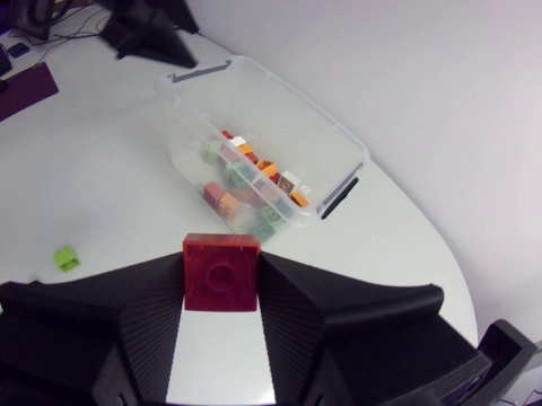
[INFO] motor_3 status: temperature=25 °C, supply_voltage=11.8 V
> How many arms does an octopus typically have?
Eight arms.
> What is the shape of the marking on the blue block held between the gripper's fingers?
The held block is red; its marking is round.
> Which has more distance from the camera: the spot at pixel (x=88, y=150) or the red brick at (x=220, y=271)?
The spot at pixel (x=88, y=150)
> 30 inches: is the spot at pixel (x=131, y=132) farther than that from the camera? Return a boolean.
False
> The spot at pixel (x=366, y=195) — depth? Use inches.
Roughly 22.6 inches
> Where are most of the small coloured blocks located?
Inside the translucent plastic container.
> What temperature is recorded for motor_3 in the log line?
The recorded temperature for motor_3 is 25 °C.
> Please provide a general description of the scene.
A dark gripper holds a red block above a white table. Beyond it stands a translucent plastic container with a number of coloured blocks inside, while a lime green block lies on the table to the left. A blurry dark object and some cables are visible towards the upper left.
